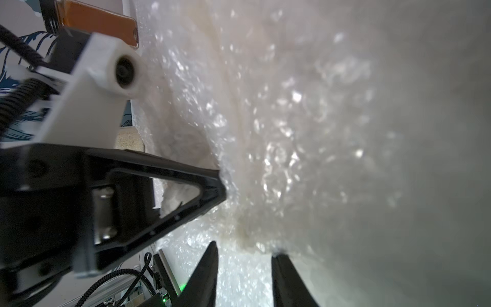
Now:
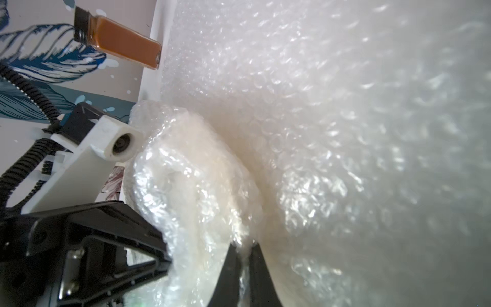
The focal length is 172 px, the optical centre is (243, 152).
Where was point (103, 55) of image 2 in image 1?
hidden
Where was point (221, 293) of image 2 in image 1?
on the gripper
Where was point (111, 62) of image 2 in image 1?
hidden
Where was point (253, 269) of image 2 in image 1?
on the gripper
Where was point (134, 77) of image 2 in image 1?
hidden
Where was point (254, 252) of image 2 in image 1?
on the gripper
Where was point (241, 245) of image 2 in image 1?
moved
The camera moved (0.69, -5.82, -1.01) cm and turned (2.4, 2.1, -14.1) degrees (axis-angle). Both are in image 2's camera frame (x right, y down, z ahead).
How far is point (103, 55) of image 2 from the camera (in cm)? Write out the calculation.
Match in image 1: hidden, so can't triangulate
Depth ≈ 38.8 cm
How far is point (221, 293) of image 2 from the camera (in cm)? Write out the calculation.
Match in image 1: it moves with the camera, so can't triangulate
Depth ≈ 6.2 cm
